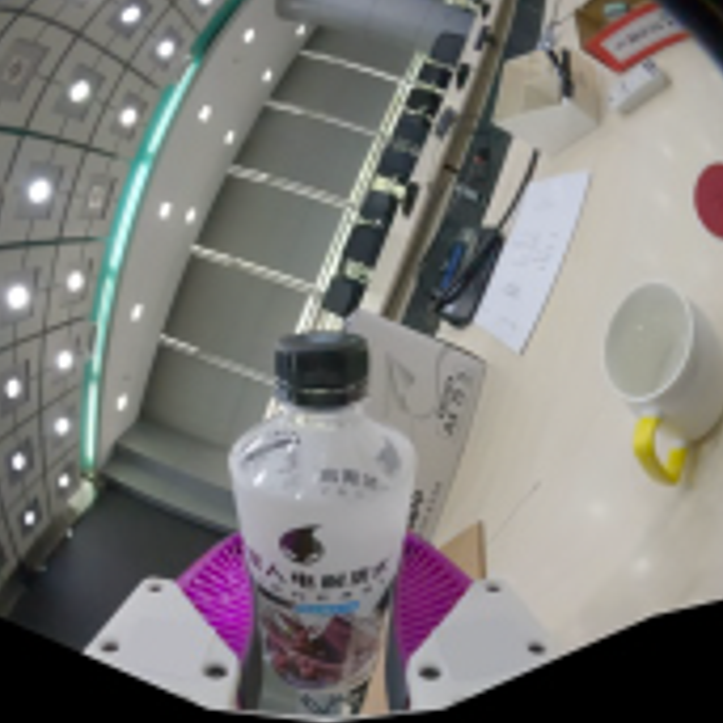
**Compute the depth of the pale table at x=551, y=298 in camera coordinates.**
433 millimetres

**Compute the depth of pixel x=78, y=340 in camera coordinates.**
2694 millimetres

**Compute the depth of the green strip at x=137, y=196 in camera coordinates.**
2857 millimetres

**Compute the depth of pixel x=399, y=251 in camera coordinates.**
1918 millimetres

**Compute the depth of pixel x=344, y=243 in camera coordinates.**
5188 millimetres

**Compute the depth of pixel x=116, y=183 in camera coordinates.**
2361 millimetres

